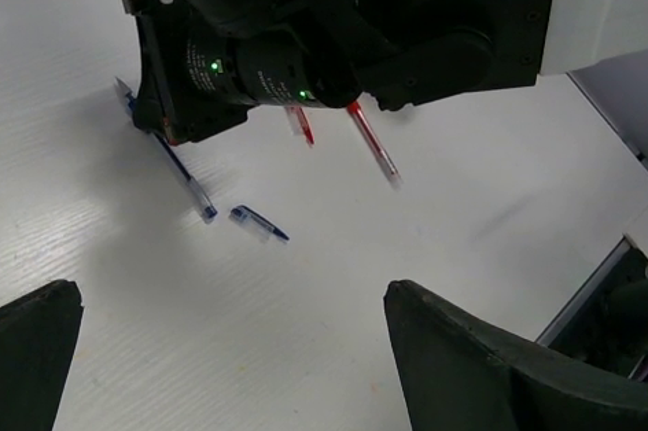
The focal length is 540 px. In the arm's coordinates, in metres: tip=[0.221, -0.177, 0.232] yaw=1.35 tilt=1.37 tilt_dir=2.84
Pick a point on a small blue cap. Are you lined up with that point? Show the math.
Small blue cap: at (258, 223)
Where the gripper would land, going straight down: (124, 407)
Gap right in the image ≈ 0.091 m
Gap up in the image ≈ 0.142 m
Image right, in the arm's axes = (cos(yaw), sin(yaw)) = (cos(1.35), sin(1.35)) = (0.219, 0.976)
Image up, in the arm's axes = (-sin(yaw), cos(yaw)) = (-0.976, 0.219)
Move = gap right * image right + gap up * image up = 0.091 * (0.219, 0.976) + 0.142 * (-0.976, 0.219) = (-0.119, 0.120) m
Target = tip + move = (0.221, -0.177) + (-0.119, 0.120) = (0.102, -0.057) m
Length of the move = sqrt((-0.119)^2 + 0.120^2) = 0.169 m
Lined up (within 0.02 m)? 0.169 >= 0.02, so no
